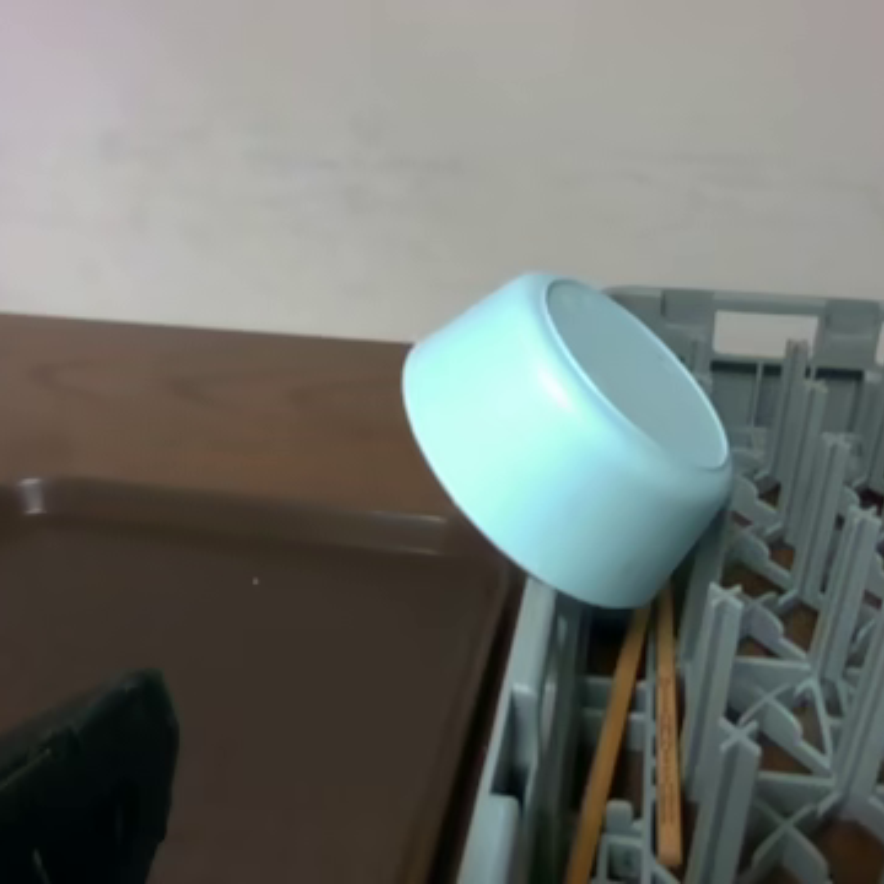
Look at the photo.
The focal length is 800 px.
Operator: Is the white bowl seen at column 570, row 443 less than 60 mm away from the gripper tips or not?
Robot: nope
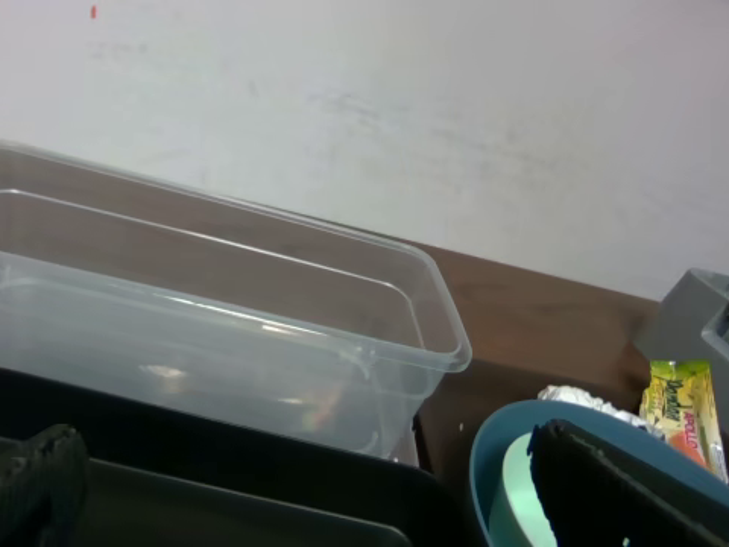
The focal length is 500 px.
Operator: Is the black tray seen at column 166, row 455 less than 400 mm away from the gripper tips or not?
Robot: yep
